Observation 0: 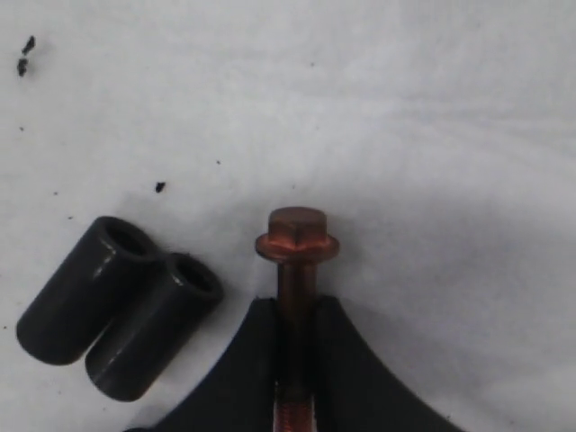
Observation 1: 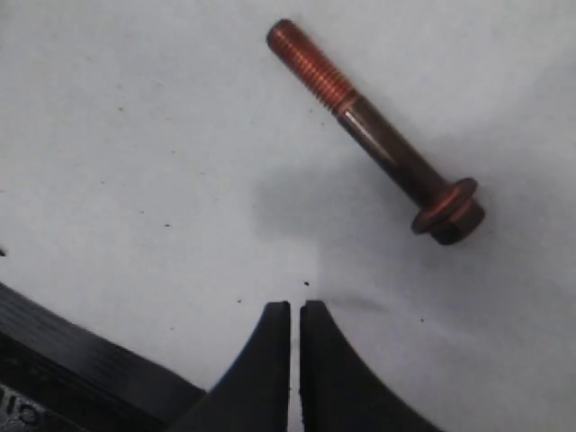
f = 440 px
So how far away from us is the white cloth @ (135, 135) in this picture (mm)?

approximately 144 mm

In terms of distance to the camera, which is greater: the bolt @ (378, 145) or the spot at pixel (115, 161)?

the spot at pixel (115, 161)

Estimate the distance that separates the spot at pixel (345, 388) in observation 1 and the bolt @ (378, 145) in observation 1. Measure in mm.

approximately 67 mm

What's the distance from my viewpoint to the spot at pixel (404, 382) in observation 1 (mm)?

approximately 152 mm

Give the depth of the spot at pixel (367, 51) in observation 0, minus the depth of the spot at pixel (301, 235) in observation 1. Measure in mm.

-32 mm

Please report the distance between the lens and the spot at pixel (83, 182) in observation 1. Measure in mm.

approximately 154 mm

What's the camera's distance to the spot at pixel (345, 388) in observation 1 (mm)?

approximately 72 mm

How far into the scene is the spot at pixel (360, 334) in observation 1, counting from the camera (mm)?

approximately 150 mm

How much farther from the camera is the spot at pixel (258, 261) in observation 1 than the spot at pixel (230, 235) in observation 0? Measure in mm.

30 mm

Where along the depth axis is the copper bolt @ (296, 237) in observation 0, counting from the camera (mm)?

approximately 96 mm

